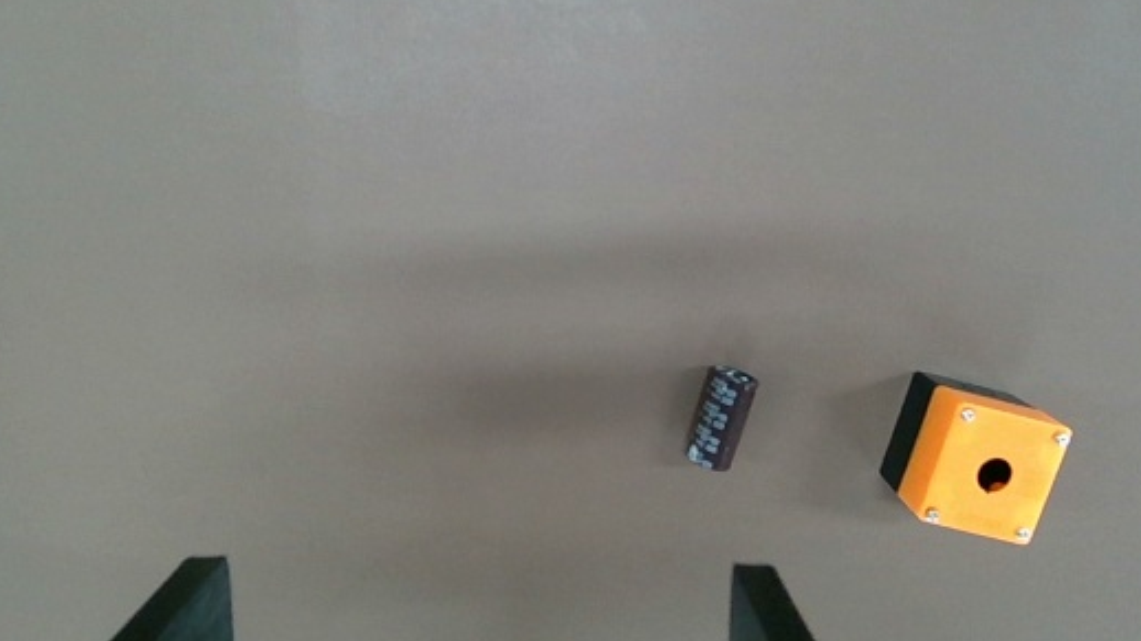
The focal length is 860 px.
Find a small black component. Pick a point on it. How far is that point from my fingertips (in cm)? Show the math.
Where the fingertips would meet: at (488, 584), depth ≈ 16.4 cm
Small black component: at (721, 415), depth ≈ 53.1 cm
Forward = object depth - fingertip depth = 53.1 - 16.4 = 36.7 cm
Right of the fingertips ≈ 12.1 cm
Down from the fingertips ≈ 2.8 cm
Distance = sqrt(forward^2 + right^2 + down^2) = sqrt(36.7^2 + 12.1^2 + 2.8^2) = 38.7 cm
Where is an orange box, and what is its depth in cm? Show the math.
Position in the image: (974, 461)
Edge pixels: (947, 528), (995, 398)
Size in the image = sqrt((995 - 947)^2 + (528 - 398)^2) = 139 px
Actual size ≈ 8.3 cm
Distance = focal length * actual size / size in the image = 860 * 8.3 / 139 = 51.4 cm
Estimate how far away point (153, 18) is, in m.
0.510
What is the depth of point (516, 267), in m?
0.540
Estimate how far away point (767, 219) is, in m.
0.533
